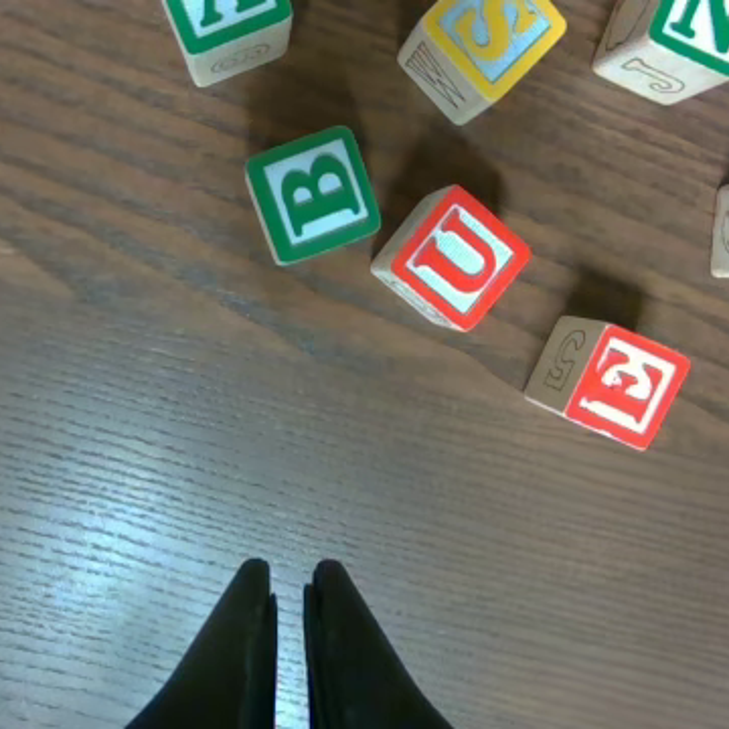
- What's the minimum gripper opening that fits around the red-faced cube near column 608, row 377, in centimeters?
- roughly 4 centimeters
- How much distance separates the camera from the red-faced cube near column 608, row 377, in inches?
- roughly 7 inches
